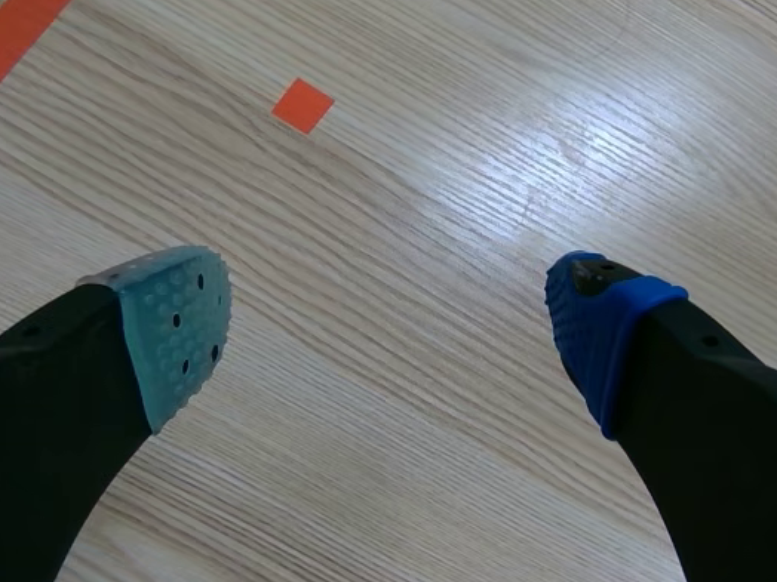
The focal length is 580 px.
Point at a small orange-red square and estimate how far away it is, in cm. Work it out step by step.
Position in the image: (301, 104)
Edge pixels: (282, 93), (321, 119)
Span in the image = √((321 - 282)² + (119 - 93)²) = 47 px
Physical span ≈ 2.1 cm
Depth = focal length × physical span / span in the image = 580 × 2.1 / 47 = 25.9 cm
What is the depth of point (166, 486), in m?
0.218
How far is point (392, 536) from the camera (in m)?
0.230
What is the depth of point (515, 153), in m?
0.268
